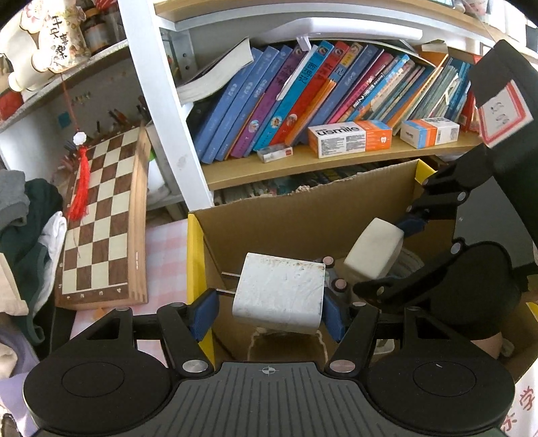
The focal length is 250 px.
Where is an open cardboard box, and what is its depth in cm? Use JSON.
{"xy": [289, 219], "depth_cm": 23.1}
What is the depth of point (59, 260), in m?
0.27
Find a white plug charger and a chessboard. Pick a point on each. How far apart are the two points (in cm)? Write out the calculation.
White plug charger: at (281, 292), depth ≈ 13.3 cm
Chessboard: at (101, 222), depth ≈ 28.0 cm
Gap in the image plane ≈ 23.5 cm
Depth gap = 28.0 − 13.3 = 14.7 cm
Straight-line distance = √(gap in the image plane² + depth gap²) = √(23.5² + 14.7²) = 27.7 cm
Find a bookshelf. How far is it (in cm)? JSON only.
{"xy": [303, 165], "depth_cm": 39.4}
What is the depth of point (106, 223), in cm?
27.9
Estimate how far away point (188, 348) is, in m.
0.07
